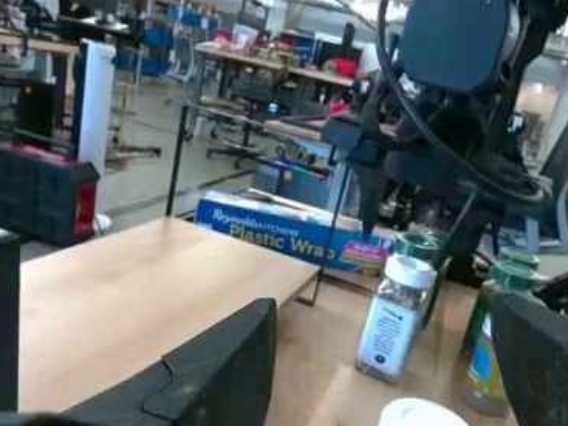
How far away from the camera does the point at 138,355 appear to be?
0.341 meters

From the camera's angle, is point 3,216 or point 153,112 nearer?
point 3,216

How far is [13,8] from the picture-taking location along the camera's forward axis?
3.793 m

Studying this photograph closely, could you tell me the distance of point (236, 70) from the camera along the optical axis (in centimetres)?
452.7

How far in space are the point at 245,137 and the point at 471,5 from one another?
4493mm

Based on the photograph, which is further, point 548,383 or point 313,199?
point 313,199

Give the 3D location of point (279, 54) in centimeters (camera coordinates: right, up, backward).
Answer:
(-2.9, 134.0, -433.8)

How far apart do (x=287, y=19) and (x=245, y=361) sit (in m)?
4.948

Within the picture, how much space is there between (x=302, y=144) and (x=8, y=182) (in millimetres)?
1360

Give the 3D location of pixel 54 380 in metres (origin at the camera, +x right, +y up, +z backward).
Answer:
(-0.134, -0.098, -0.303)

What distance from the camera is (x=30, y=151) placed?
240.8 cm

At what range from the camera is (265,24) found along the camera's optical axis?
4673 mm

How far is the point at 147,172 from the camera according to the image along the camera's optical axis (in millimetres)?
3919

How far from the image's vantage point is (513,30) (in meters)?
0.279

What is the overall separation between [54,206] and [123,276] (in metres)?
2.129

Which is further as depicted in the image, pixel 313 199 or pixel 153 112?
pixel 153 112

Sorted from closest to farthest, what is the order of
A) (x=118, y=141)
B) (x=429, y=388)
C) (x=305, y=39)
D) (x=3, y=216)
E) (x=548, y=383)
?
(x=548, y=383) → (x=429, y=388) → (x=3, y=216) → (x=118, y=141) → (x=305, y=39)

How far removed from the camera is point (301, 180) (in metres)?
2.695

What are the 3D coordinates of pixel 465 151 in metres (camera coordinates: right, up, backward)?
(0.120, 0.041, -0.322)

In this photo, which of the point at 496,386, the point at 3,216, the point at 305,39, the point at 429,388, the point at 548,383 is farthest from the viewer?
the point at 305,39

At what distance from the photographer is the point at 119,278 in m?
0.439

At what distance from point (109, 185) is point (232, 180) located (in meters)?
0.938

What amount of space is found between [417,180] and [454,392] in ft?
0.704
